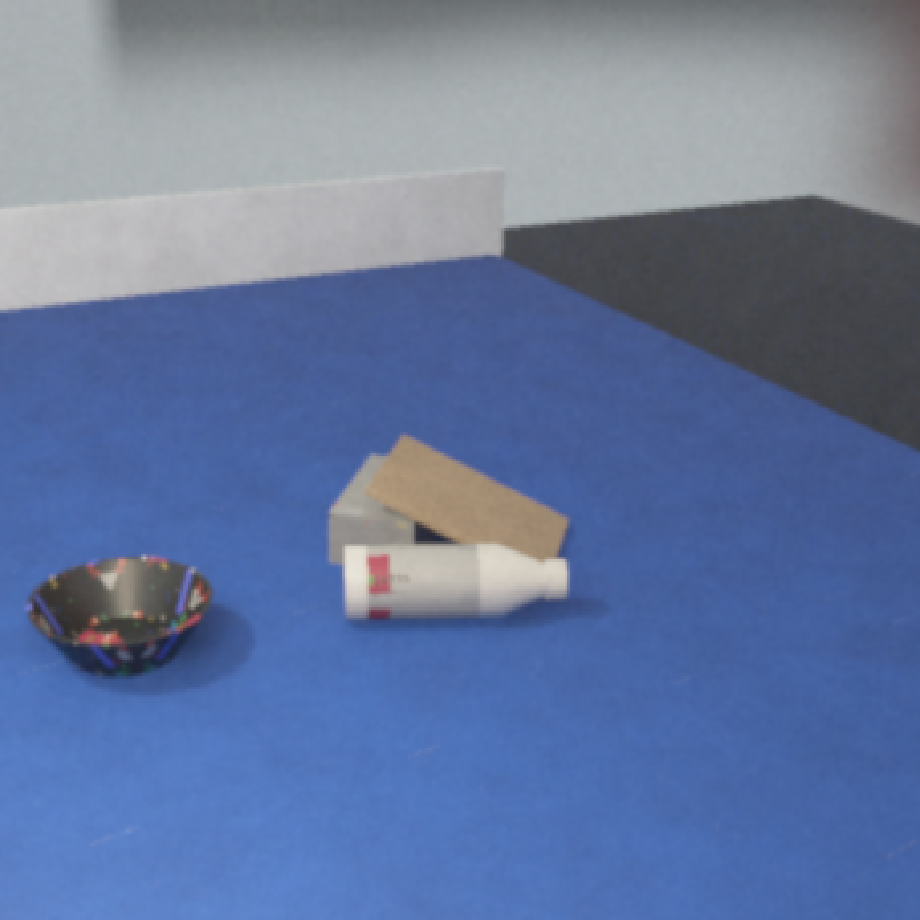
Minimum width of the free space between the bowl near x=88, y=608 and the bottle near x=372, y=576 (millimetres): 95
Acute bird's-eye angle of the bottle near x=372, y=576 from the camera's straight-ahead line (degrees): 84
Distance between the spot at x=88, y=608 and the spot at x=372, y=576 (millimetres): 209
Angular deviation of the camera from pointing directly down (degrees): 67
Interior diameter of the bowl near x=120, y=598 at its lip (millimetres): 121
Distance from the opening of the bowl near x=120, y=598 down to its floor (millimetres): 36
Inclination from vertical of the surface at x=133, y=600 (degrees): 33
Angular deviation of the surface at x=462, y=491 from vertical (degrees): 67
